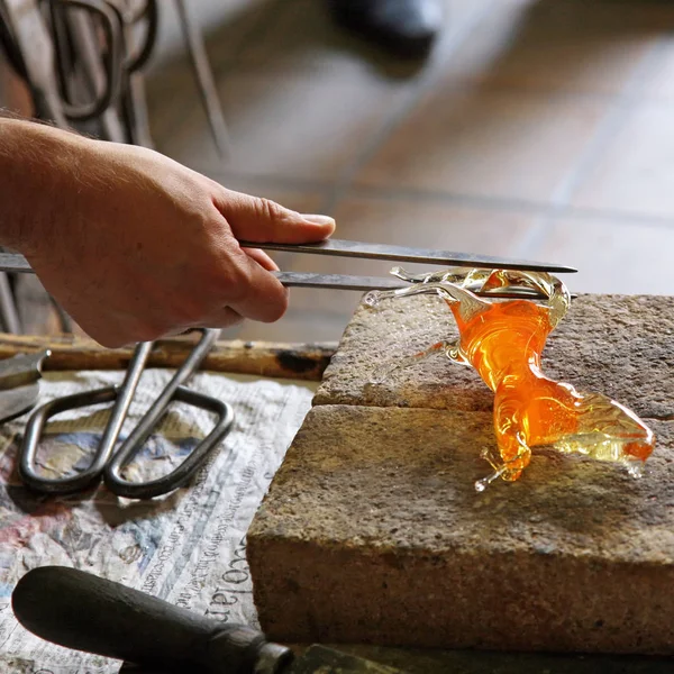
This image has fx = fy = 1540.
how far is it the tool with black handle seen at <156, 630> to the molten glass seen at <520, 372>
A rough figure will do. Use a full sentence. In the real scene, the tool with black handle seen at <156, 630> and the molten glass seen at <520, 372> are separated by 193 millimetres, point to point.
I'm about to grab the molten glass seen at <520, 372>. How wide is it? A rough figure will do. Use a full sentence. The span of the molten glass seen at <520, 372> from edge to edge is 91 millimetres.
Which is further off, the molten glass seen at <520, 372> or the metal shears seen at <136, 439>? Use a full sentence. Between the molten glass seen at <520, 372> and the metal shears seen at <136, 439>, the more distant from the lens is the metal shears.
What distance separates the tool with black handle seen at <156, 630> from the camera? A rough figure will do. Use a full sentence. The camera is separated from the tool with black handle seen at <156, 630> by 637 millimetres.
